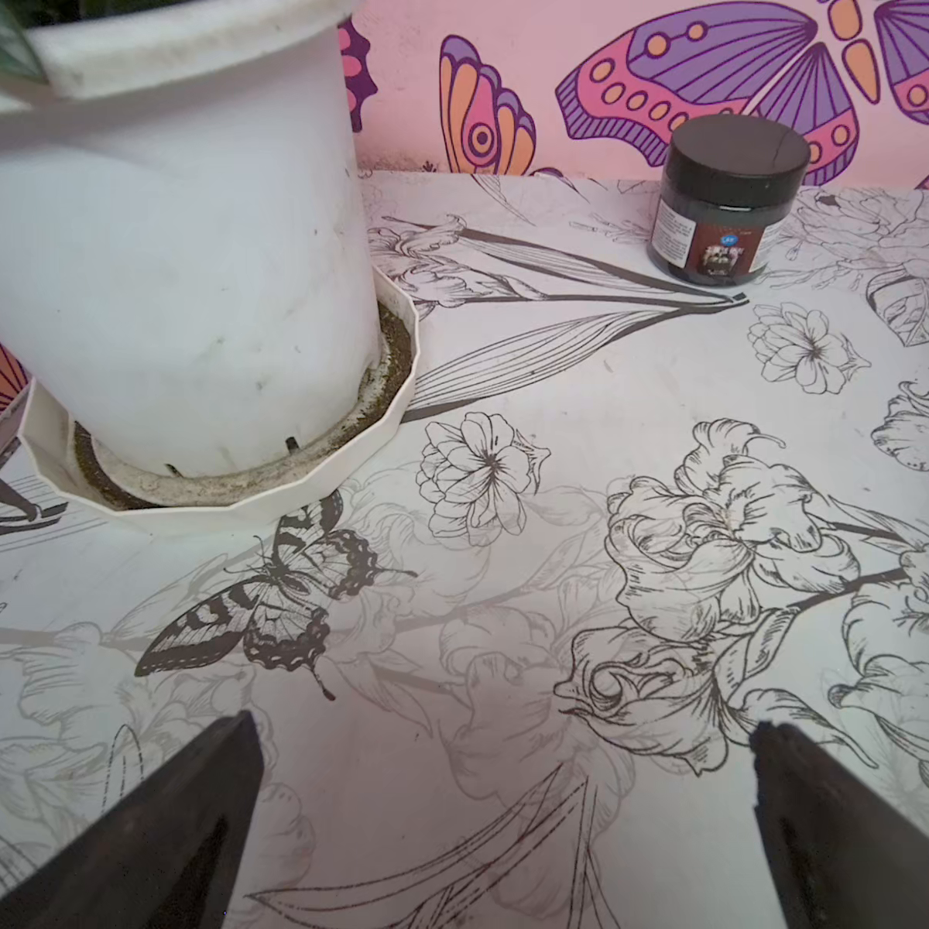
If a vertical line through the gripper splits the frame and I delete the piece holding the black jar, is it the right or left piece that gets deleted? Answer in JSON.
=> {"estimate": "right"}
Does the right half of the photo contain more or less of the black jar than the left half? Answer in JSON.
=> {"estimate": "more"}
